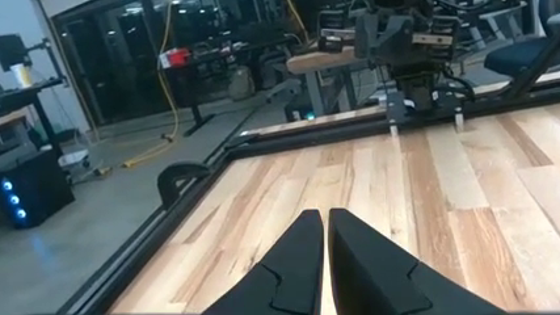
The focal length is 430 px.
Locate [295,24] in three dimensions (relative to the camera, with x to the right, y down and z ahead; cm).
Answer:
(13.5, -112.6, 356.7)

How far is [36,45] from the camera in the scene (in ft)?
14.29

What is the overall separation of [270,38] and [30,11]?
114.73 inches

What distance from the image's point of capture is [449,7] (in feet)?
1.83

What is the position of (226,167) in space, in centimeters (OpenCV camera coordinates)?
(-10.0, 1.8, 79.6)

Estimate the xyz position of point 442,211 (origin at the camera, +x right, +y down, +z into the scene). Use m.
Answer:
(0.178, 0.059, 0.461)

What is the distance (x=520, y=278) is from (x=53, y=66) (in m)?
5.05

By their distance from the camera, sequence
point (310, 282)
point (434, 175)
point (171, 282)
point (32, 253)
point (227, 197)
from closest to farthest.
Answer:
point (310, 282)
point (171, 282)
point (434, 175)
point (227, 197)
point (32, 253)

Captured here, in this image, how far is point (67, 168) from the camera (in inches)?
166.10

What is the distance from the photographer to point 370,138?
741 mm

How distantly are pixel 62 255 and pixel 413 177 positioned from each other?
2.87m

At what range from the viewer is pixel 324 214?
52.3 cm

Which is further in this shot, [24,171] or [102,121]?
[102,121]

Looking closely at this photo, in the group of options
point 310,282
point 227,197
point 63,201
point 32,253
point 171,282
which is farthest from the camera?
point 63,201

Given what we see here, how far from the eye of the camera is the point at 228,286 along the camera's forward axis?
0.44 meters

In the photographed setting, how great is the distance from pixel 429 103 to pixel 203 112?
4.21 metres

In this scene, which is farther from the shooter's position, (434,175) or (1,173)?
(1,173)

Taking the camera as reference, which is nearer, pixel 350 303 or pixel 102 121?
pixel 350 303

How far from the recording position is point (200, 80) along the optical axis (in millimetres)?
4498

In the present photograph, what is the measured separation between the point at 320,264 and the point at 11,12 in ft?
17.81

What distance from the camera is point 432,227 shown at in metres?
0.44

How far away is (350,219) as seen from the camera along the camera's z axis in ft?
0.32

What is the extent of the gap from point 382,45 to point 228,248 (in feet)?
1.02
